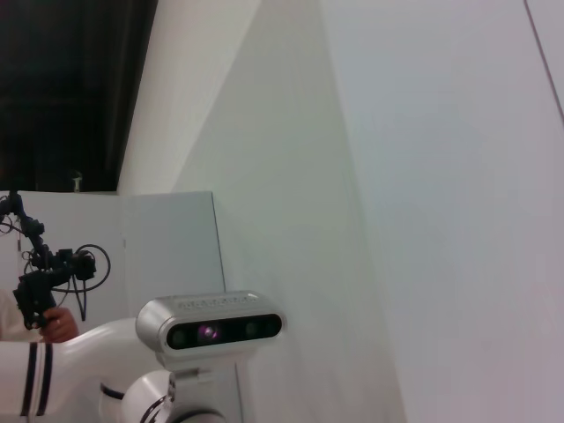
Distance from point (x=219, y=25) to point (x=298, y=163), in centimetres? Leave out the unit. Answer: 112.6
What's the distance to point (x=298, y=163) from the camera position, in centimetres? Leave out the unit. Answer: 163.9
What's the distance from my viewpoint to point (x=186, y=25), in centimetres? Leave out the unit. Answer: 309.2
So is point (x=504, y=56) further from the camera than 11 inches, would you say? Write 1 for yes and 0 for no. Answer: 1
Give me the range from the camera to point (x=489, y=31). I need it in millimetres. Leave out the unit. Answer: 684
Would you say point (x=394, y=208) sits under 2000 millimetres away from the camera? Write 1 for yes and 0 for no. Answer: 1
